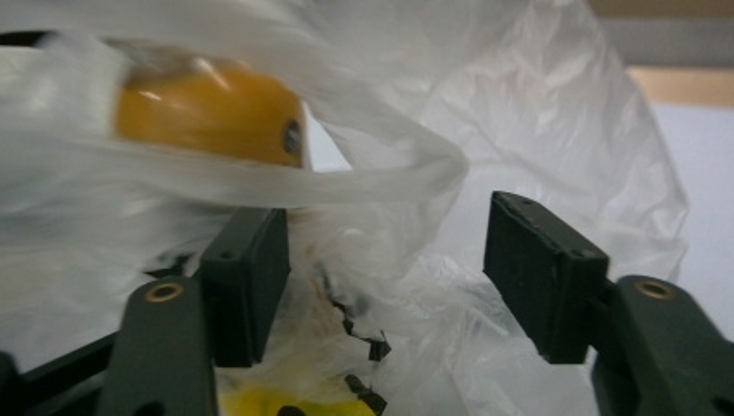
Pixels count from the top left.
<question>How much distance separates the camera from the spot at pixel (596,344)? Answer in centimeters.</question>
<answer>7.5 centimeters</answer>
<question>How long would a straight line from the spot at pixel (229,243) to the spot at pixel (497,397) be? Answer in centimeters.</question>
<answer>12.9 centimeters</answer>
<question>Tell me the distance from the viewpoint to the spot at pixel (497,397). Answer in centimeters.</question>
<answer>15.1 centimeters</answer>
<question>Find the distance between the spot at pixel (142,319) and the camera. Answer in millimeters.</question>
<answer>62 millimeters</answer>
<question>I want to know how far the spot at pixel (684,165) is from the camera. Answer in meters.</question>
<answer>0.231 meters</answer>
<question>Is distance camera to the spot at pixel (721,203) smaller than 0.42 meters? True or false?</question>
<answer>True</answer>
